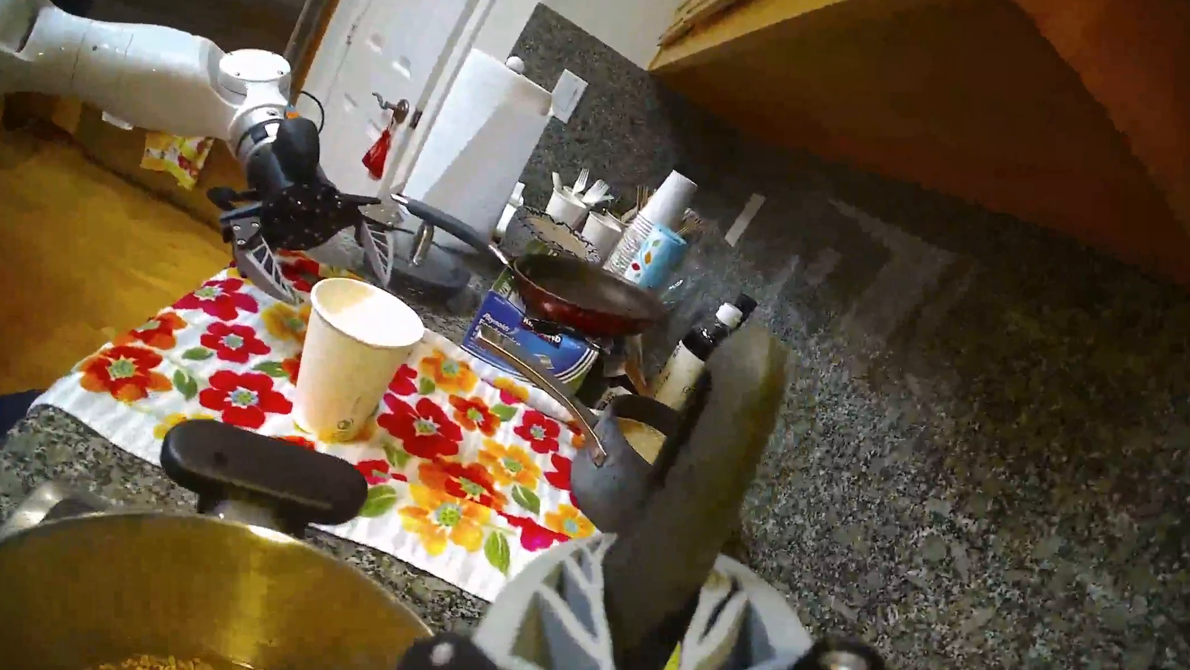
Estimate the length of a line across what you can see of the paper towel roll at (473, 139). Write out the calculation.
Physical size ~ 15.1 cm
Opposite edges: (435, 120), (525, 165)
Apparent size = sqrt((525 - 435)**2 + (165 - 120)**2) = 101 px
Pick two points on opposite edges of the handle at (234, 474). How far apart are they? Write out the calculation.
Physical size ~ 8.1 cm
Opposite edges: (161, 454), (360, 509)
Apparent size = sqrt((360 - 161)**2 + (509 - 454)**2) = 206 px
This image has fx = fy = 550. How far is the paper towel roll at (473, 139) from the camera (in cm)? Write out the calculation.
Distance from the camera = focal length * physical size / apparent size = 550 * 15.1 / 101 = 82.2 cm
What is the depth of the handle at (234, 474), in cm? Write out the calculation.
Distance from the camera = focal length * physical size / apparent size = 550 * 8.1 / 206 = 21.6 cm
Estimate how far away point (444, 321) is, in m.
0.67
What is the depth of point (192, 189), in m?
1.90
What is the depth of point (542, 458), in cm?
57.8
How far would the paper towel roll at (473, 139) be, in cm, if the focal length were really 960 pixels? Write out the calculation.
Distance from the camera = focal length * physical size / apparent size = 960 * 15.1 / 101 = 143.5 cm
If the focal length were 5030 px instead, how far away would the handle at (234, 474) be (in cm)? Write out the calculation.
Distance from the camera = focal length * physical size / apparent size = 5030 * 8.1 / 206 = 197.8 cm
